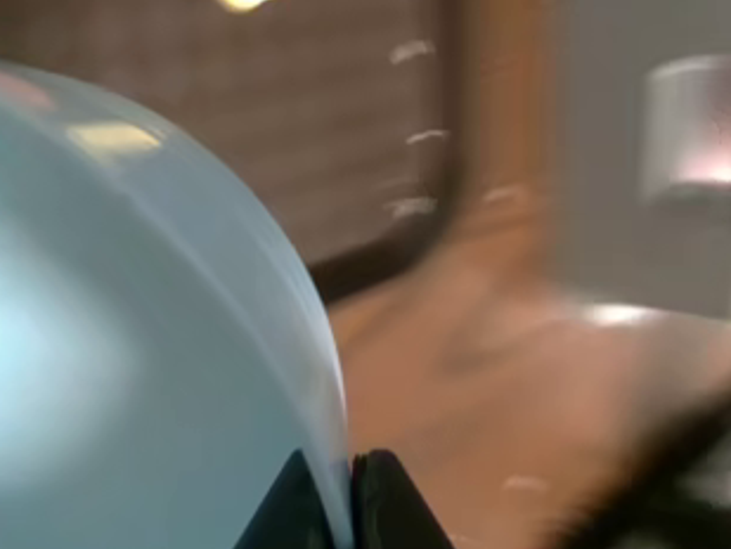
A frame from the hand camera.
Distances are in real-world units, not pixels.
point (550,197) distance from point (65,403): 28.0 centimeters.
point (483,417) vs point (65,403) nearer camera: Point (65,403).
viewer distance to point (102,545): 13.6 centimeters.
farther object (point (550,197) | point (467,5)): Point (550,197).
